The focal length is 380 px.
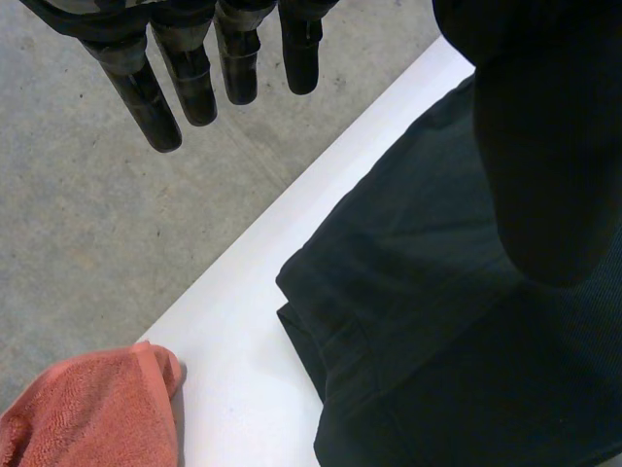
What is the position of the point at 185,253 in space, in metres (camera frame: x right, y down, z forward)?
(-0.214, 0.028, 0.643)

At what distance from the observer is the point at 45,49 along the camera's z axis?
53.0 centimetres

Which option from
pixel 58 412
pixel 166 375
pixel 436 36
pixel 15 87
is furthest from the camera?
pixel 436 36

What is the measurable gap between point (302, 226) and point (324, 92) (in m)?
0.328

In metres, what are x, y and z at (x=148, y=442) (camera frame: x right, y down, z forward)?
(-0.118, 0.148, 0.272)

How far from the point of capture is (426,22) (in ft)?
2.492

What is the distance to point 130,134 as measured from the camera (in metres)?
0.586

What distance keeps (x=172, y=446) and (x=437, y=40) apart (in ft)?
2.677

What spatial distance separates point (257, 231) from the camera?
24.42 inches

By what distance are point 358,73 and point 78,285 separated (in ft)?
1.989

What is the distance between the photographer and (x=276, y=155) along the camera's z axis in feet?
2.233

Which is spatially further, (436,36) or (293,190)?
(436,36)

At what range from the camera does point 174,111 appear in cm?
60.4

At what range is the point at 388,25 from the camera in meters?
0.728

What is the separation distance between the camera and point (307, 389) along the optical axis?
0.256 m

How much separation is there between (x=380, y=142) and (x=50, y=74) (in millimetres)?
476

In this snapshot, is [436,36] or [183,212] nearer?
[183,212]

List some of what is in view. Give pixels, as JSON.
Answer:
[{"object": "cloth", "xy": [408, 321]}]
